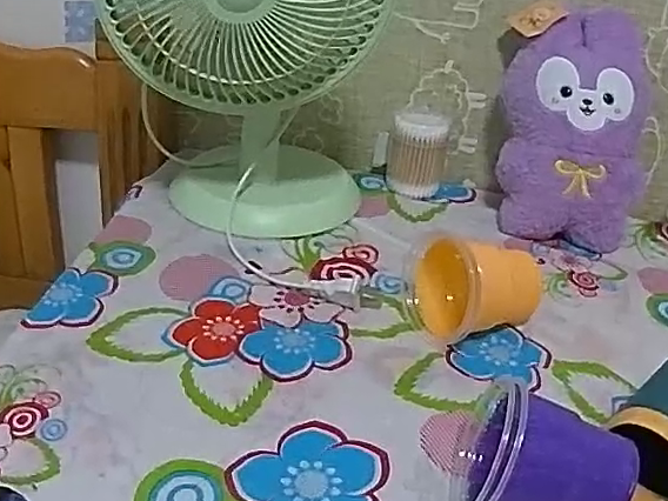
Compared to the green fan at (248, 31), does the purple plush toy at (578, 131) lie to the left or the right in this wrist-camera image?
Right.
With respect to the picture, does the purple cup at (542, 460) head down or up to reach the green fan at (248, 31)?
Up.
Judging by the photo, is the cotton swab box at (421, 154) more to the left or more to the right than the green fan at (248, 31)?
Right.
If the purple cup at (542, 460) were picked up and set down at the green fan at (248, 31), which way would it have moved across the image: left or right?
Left.
